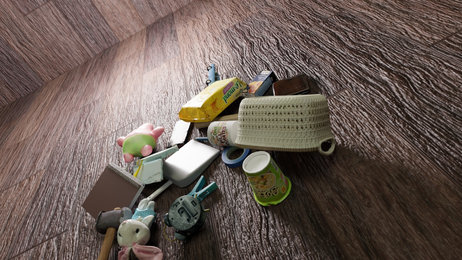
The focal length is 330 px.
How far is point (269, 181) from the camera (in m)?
0.75
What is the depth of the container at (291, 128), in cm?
84.4
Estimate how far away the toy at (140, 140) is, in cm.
123.3
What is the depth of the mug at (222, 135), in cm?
100.6
